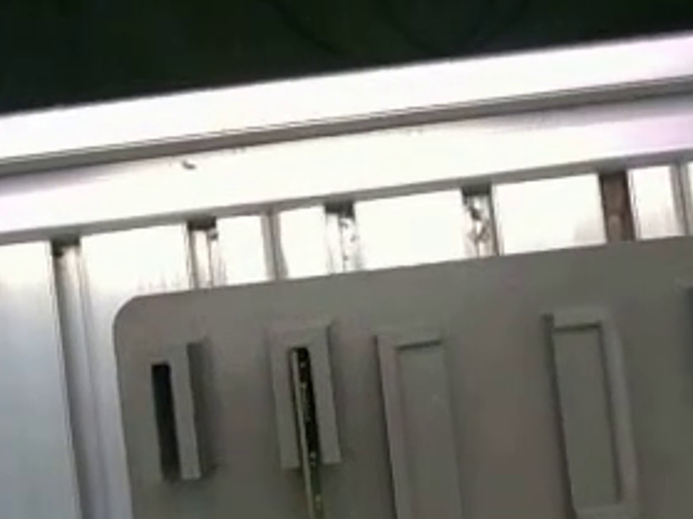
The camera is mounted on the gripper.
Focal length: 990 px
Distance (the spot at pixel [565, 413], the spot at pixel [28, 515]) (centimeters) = 15.4
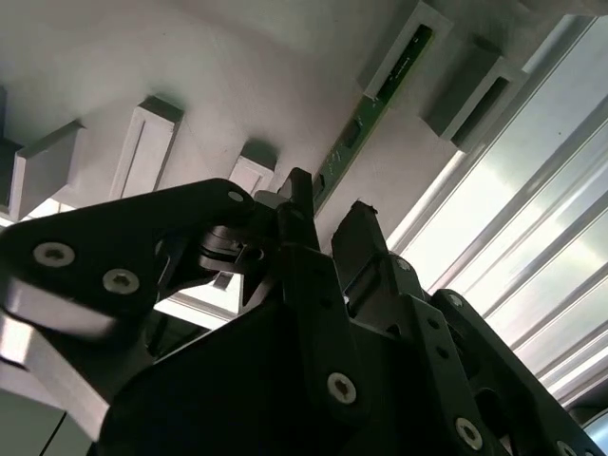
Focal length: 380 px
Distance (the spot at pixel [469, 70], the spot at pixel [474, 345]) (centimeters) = 10.7
